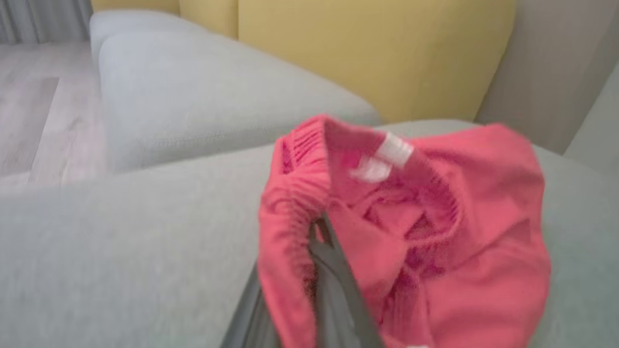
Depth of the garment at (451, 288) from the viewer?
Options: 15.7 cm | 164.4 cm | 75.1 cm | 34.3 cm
15.7 cm
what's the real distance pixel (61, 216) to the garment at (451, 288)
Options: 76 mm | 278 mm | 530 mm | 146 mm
278 mm
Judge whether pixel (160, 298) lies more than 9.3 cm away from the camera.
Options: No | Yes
Yes
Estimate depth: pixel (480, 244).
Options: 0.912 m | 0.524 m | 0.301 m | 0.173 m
0.173 m
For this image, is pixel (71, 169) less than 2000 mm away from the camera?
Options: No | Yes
Yes
